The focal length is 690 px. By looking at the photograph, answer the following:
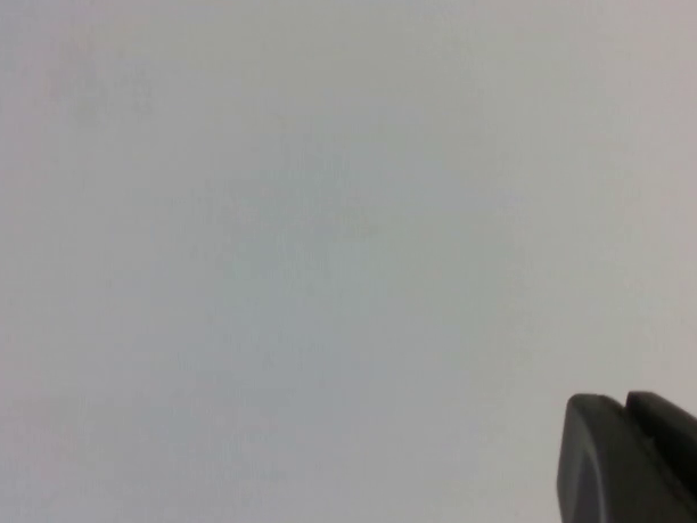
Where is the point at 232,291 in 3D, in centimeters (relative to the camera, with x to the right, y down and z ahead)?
(-9.0, 2.3, 53.7)

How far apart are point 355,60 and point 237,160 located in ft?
0.38

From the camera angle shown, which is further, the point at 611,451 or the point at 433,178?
the point at 433,178

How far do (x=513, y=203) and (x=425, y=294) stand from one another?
0.10 meters

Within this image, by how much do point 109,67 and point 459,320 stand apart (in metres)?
0.33

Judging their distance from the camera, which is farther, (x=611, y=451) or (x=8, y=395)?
(x=8, y=395)

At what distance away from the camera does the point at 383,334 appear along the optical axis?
548 mm

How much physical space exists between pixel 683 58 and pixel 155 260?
1.391ft

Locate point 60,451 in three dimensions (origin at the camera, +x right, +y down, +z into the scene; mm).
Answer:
(-225, 149, 541)

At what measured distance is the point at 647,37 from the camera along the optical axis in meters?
0.51

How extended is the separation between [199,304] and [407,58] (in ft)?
0.80

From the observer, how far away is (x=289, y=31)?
50.6 centimetres

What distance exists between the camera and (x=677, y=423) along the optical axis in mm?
97

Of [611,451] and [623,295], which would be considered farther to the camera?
[623,295]

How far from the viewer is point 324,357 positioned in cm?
54.8

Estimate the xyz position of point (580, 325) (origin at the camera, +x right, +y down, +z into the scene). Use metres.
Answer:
(0.184, 0.051, 0.549)

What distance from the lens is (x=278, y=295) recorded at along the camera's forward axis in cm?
54.0

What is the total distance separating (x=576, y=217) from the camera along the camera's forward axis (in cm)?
53.4

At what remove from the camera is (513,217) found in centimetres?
53.2

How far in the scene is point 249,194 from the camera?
1.718 feet

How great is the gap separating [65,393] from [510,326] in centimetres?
35.3
